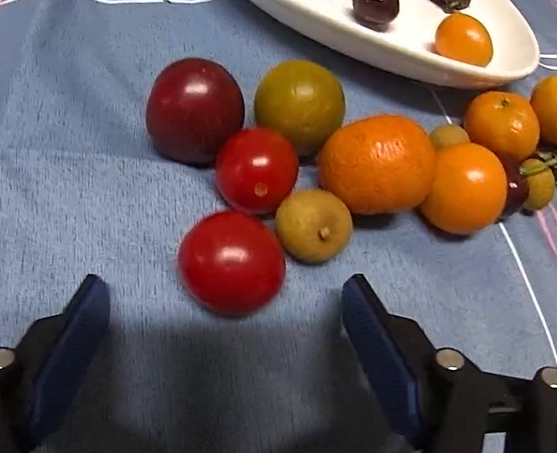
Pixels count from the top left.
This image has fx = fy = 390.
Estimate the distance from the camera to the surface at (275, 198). 12.7 centimeters
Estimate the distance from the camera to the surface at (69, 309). 8.7 centimeters
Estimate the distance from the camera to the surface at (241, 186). 12.4 centimeters
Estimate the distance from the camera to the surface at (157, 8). 19.3 centimeters
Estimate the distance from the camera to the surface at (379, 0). 19.5 centimeters
